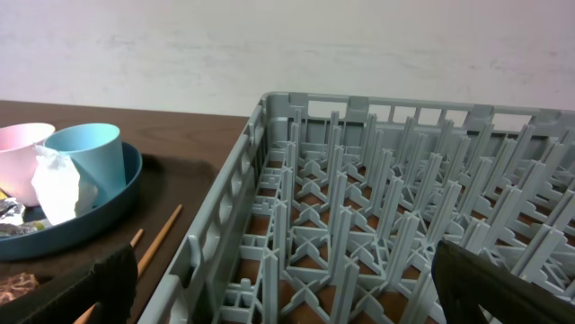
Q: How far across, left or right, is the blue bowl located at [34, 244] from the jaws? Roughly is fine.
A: Estimate: 229 mm left.
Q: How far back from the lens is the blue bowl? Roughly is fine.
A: The depth is 263 mm.
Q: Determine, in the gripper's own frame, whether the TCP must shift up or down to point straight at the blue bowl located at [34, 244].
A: The gripper should go down.
